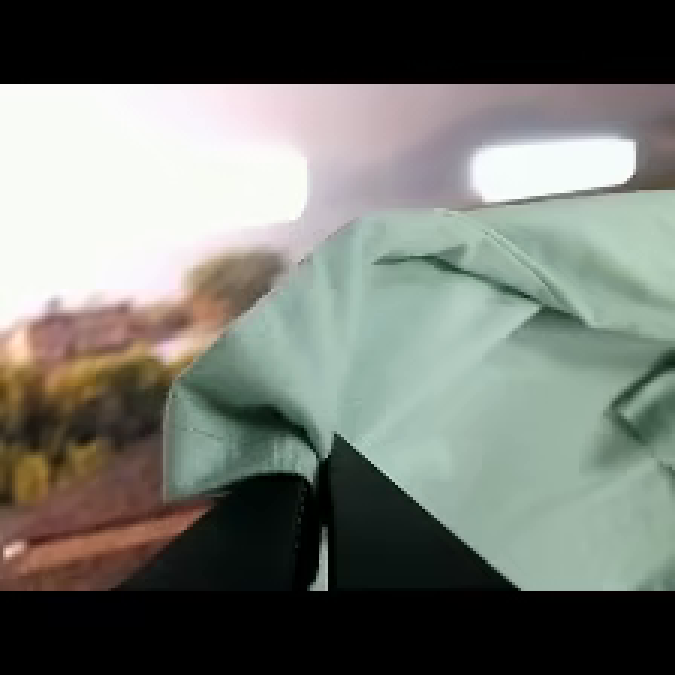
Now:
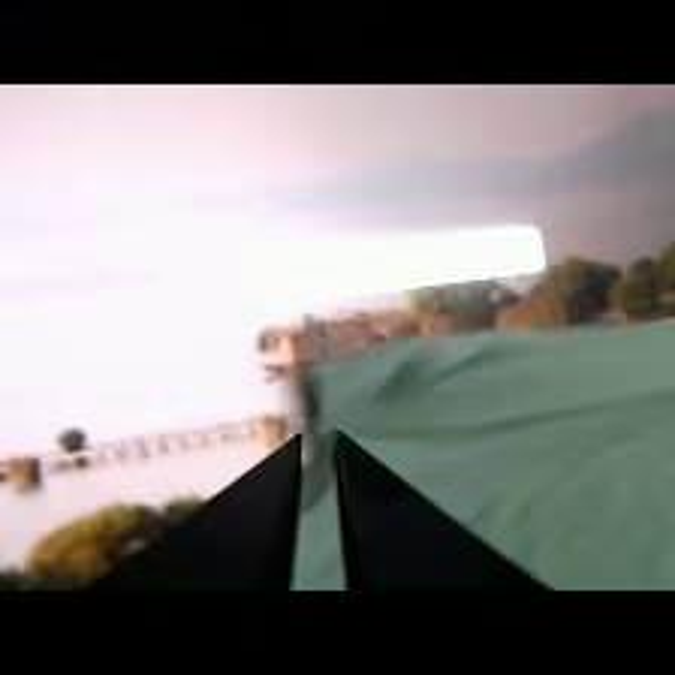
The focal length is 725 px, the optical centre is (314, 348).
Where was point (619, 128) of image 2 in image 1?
[431, 138]
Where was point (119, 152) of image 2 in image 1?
out of view
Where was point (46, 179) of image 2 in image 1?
out of view
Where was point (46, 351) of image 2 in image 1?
out of view
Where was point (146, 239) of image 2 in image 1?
out of view
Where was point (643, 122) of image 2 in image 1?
[454, 133]
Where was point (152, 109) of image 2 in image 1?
out of view
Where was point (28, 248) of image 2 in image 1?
out of view
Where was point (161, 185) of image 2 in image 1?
out of view
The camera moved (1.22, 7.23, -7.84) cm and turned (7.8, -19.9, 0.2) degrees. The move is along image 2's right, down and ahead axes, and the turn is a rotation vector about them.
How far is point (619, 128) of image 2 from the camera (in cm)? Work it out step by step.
In image 1: (431, 138)
Lens distortion: small
With the camera's turn undone = (431, 138) rotated by (-7.8, 19.9, -0.2) degrees = (708, 222)
Shift in y = 222 - 128 = 94 px
Pixels from centre = 222 - 348 = -126 px
Depth = (focal length * move down - pixels from centre * move ahead) / shift = (725 * 7.23 - (-126) * (-7.84)) / 94 = (5241.75 - 987.84) / 94 = 4253.91 / 94 = 45.3 cm
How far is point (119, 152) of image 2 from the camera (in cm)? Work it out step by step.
In image 1: out of view, so can't triangulate
Depth by eye: about 38.1 cm
